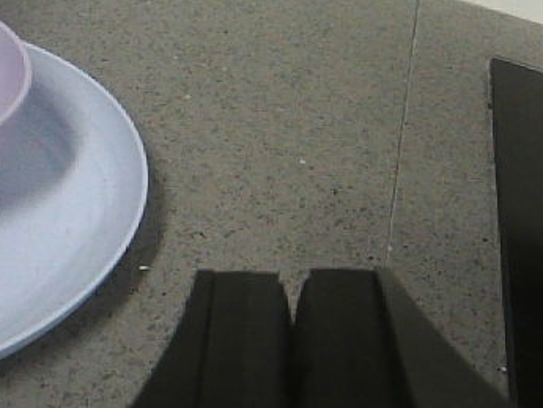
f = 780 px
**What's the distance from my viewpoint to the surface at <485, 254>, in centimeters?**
41

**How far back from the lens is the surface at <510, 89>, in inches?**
21

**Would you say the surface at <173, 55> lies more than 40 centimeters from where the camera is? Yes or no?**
yes

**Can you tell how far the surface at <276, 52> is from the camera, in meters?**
0.52

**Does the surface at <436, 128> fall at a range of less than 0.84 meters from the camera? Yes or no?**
yes

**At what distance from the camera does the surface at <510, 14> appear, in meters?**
0.66

